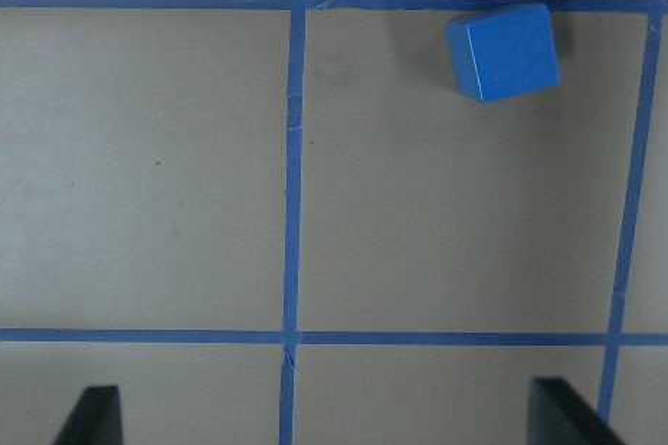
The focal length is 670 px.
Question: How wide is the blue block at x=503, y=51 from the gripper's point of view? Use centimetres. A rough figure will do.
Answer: Probably around 6 centimetres.

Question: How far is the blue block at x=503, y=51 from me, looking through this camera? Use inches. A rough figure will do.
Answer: Somewhere near 16 inches.

